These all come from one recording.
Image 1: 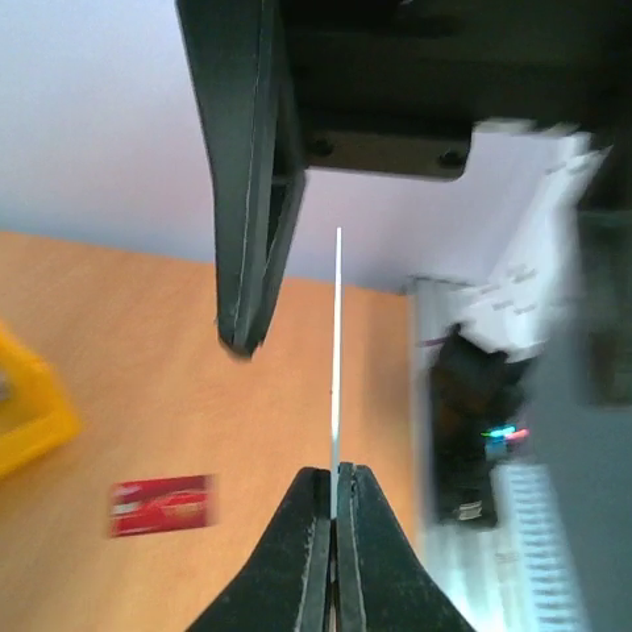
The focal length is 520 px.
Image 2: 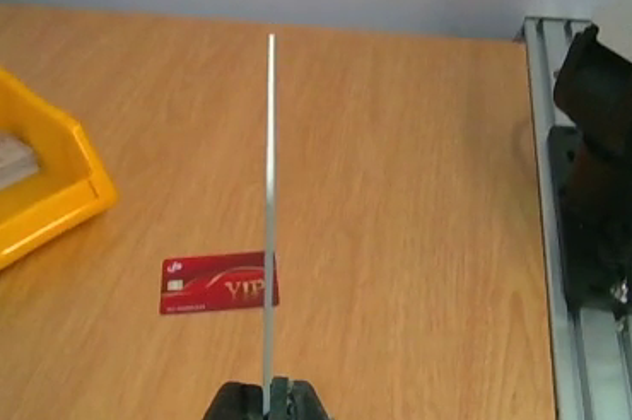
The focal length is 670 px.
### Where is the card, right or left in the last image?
left

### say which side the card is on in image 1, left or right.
left

